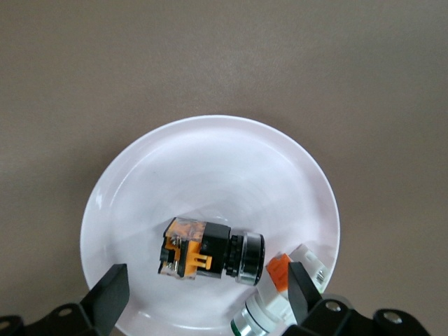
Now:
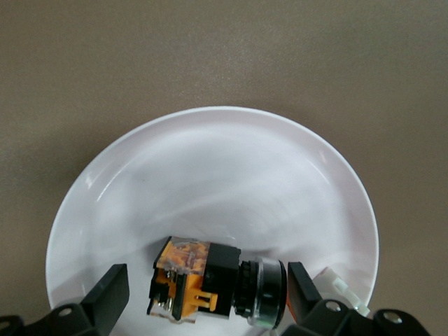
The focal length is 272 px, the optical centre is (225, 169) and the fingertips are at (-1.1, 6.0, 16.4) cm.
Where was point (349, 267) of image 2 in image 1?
[318, 243]
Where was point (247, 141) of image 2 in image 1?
[236, 142]
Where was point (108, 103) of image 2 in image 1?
[127, 112]
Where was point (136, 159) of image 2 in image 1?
[148, 156]
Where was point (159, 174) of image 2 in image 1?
[167, 168]
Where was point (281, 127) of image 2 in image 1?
[262, 132]
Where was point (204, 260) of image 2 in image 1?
[202, 232]
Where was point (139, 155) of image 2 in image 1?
[151, 153]
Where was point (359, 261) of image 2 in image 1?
[326, 238]
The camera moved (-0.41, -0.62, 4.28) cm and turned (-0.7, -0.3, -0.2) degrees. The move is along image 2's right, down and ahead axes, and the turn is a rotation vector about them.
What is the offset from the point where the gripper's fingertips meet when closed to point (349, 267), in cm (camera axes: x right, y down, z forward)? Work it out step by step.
Same point in image 1: (318, 243)
Lens distortion: small
Corrected for the turn = (318, 243) rotated by (0.7, 0.3, 0.2) degrees = (319, 240)
Shift in x = 319 − 349 = -30 px
Pixels from centre = 319 − 225 = 94 px
Depth = (focal length × move right − pixels from centre × move ahead) ÷ shift = (272 × (-0.41) − 94 × 4.28) ÷ (-30) = (-111.52 − 402.32) ÷ (-30) = -513.84 ÷ (-30) = 17.1 cm
Right of the camera ≈ 7.9 cm
Down from the camera ≈ 6.3 cm
From the fingertips = (right, down, depth) − fingertips = (7.9, 6.3, 17.1) − (-1.1, 6.0, 16.4) = (9.0, 0.3, 0.7) cm
Would the fingertips close on that exact spot? no
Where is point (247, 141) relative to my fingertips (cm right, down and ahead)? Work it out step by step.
Same point in image 1: (236, 142)
Lens distortion: small
Corrected for the turn = (236, 142) rotated by (0.7, 0.3, 0.2) degrees = (238, 139)
Shift in x = 238 − 247 = -9 px, too small to triangulate
Depth ≈ 15.1 cm
Right of the camera = (x − centre x) × depth ÷ focal length = (247 − 225) × 15.1 ÷ 272 = 1.2 cm
Down from the camera = (y − centre y) × depth ÷ focal length = (141 − 169) × 15.1 ÷ 272 = -1.6 cm
From the fingertips = (right, down, depth) − fingertips = (1.2, -1.6, 15.1) − (-1.1, 6.0, 16.4) = (2.3, -7.6, -1.3) cm
Would the fingertips close on that exact spot? no
